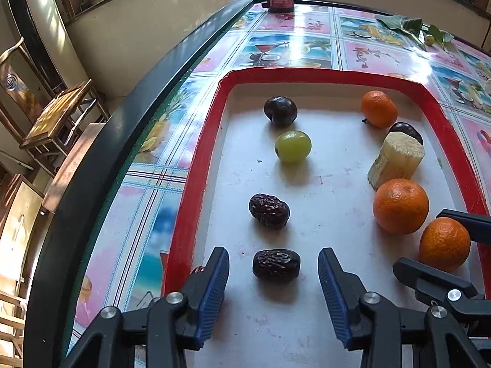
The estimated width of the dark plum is 2.4 centimetres.
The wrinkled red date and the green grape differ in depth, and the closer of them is the wrinkled red date.
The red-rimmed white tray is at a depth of 14.3 centimetres.
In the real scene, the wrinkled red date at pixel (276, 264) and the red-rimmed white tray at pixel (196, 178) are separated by 7.2 centimetres, point to point.
